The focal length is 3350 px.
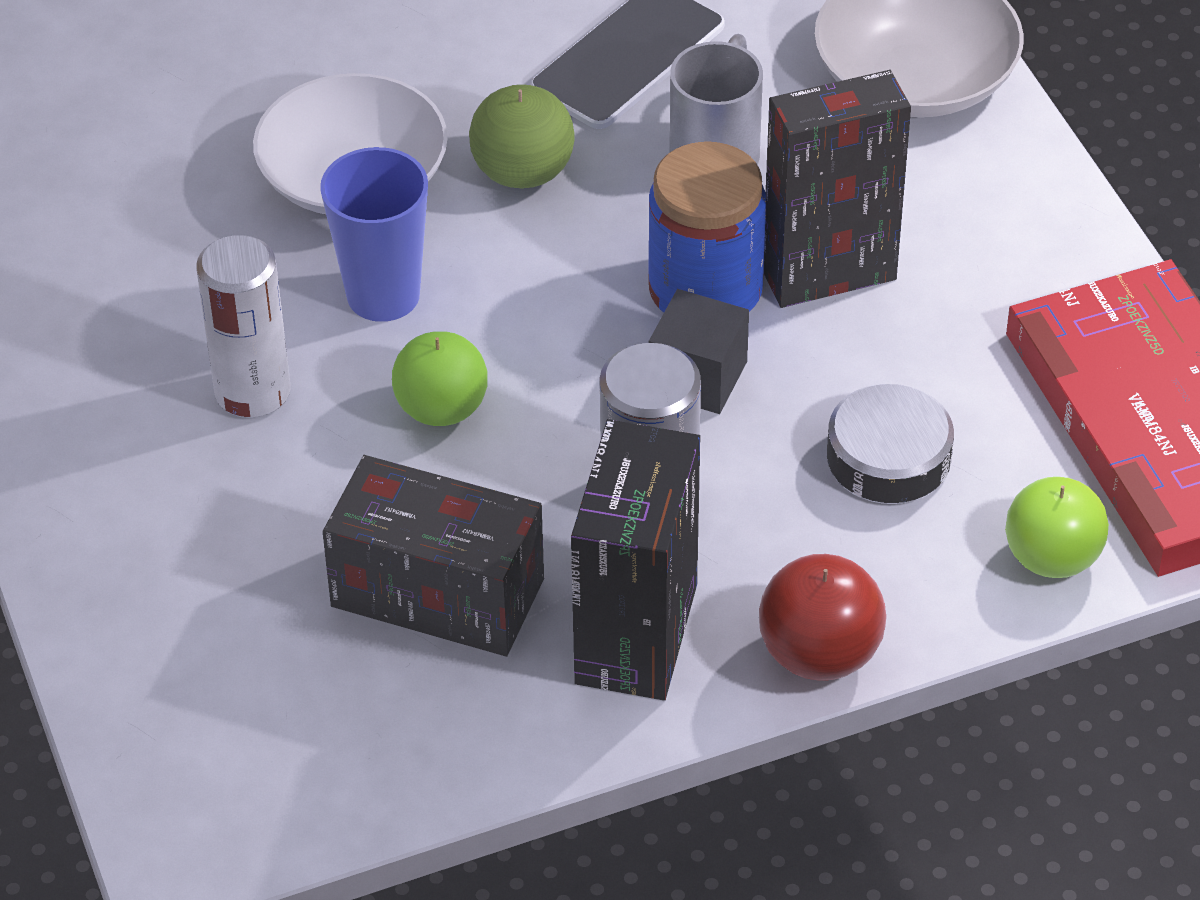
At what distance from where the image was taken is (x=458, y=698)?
2.162 m

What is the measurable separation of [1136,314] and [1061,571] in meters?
0.237

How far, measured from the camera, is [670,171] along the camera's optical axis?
2.315 meters

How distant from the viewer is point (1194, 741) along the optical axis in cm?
293.3

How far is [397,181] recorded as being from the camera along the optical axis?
2351 mm

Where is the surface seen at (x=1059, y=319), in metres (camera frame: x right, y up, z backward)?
(0.320, 0.091, -2.334)

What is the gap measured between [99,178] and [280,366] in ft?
0.905

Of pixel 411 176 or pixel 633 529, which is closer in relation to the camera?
pixel 633 529

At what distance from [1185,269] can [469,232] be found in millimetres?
1100

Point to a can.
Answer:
[890, 443]

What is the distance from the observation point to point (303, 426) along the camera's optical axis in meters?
2.316

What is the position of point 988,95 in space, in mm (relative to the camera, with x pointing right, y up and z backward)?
(288, 263, -2481)

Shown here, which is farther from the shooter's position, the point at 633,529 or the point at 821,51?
the point at 821,51

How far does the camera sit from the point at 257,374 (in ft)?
7.494

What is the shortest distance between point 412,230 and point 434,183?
16.3 centimetres

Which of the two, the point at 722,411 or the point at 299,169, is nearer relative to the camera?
the point at 722,411

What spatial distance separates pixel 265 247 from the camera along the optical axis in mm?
2242

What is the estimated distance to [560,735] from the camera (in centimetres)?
214.2

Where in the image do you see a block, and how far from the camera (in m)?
(707, 342), 2.291 m
